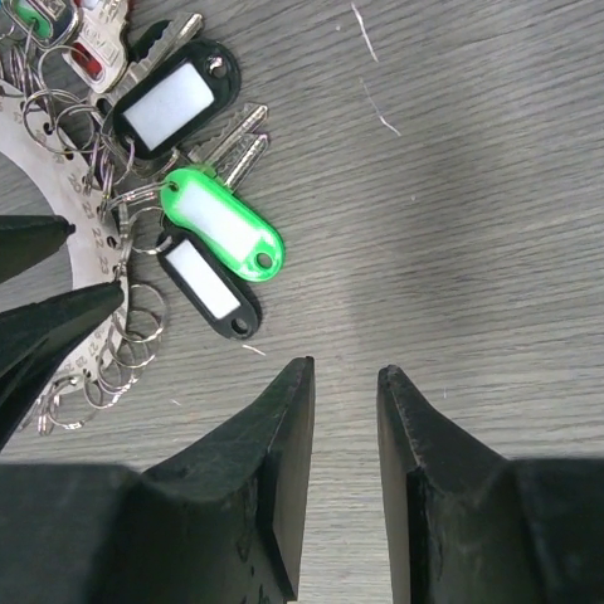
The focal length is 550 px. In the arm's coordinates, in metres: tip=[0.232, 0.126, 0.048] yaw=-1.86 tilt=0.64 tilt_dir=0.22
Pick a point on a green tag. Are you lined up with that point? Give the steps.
Green tag: at (203, 208)
Going straight down, the gripper lands at: (384, 327)
Gap right in the image ≈ -0.061 m
Gap up in the image ≈ 0.038 m
Image right, in the arm's axes = (cos(yaw), sin(yaw)) = (cos(-1.86), sin(-1.86)) = (-0.285, -0.958)
Image up, in the arm's axes = (-sin(yaw), cos(yaw)) = (0.958, -0.285)
Move = gap right × image right + gap up × image up = -0.061 × (-0.285, -0.958) + 0.038 × (0.958, -0.285) = (0.054, 0.048) m
Goal = tip + move = (0.232, 0.126) + (0.054, 0.048) = (0.286, 0.174) m
Length of the move = √(0.054² + 0.048²) = 0.072 m
Lined up (within 0.02 m)? 0.072 ≥ 0.02, so no
